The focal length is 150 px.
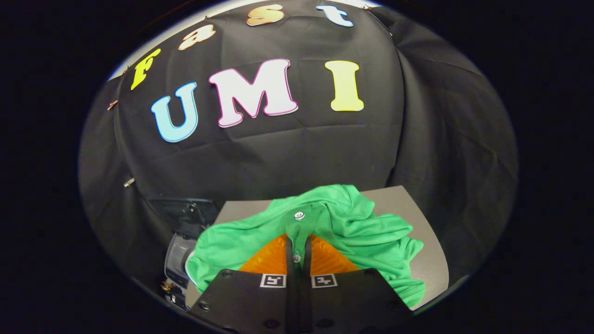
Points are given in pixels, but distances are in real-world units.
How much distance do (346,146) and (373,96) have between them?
13.05 inches

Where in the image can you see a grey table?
(427, 253)

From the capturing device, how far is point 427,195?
599 millimetres

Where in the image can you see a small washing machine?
(178, 260)

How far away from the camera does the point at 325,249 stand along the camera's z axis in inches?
4.18

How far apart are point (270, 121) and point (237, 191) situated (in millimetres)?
459

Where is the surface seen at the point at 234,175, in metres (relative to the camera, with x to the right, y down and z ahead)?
(-0.340, 0.011, 0.724)

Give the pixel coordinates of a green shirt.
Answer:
[352, 231]

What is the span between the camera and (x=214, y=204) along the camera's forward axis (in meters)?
0.328

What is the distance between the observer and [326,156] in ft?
2.429

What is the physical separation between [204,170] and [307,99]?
2.107 feet

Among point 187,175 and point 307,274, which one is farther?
point 187,175

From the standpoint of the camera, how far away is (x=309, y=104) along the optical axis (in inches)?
23.65

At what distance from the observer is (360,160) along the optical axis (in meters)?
0.770

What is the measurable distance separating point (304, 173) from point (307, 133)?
23.5 centimetres

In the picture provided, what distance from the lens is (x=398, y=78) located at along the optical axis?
501mm

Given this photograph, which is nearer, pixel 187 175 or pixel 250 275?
pixel 250 275

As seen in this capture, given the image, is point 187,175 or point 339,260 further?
point 187,175

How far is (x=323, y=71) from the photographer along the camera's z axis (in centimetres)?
51.8

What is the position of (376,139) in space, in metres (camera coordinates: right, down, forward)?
(0.389, -0.198, 0.703)
